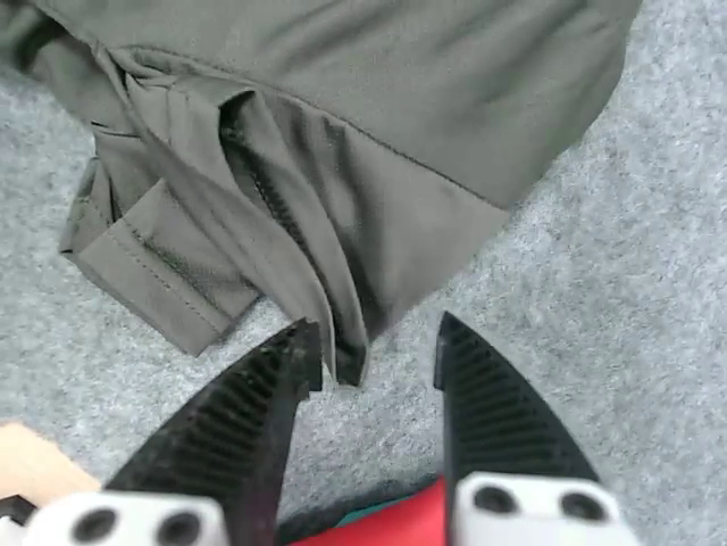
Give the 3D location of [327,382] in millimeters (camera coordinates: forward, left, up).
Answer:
(205, 12, -47)

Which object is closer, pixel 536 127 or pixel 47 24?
pixel 47 24

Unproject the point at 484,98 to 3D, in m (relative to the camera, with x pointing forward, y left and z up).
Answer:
(0.184, -0.045, 0.059)

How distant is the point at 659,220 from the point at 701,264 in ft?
0.099

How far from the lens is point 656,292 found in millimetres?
217

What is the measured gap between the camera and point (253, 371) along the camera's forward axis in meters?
0.110

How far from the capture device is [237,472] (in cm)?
8.5

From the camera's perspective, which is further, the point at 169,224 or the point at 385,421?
the point at 385,421

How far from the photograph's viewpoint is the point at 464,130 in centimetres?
18.5

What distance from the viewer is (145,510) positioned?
7.3 centimetres

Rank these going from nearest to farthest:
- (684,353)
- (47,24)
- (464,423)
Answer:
1. (464,423)
2. (47,24)
3. (684,353)

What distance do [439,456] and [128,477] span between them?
0.540 ft

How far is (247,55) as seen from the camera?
0.557 ft

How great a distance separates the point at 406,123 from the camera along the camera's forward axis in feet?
0.593

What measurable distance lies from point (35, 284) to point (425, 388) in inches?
5.89

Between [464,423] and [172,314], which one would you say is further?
[172,314]

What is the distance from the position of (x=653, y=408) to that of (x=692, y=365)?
0.083 feet

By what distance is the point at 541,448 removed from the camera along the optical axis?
0.087m

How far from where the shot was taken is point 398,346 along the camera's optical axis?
206mm

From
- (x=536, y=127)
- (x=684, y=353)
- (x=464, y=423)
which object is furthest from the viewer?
(x=684, y=353)

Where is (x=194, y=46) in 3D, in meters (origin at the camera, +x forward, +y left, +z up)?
(0.167, 0.052, 0.070)

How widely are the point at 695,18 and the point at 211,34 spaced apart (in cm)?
17.6
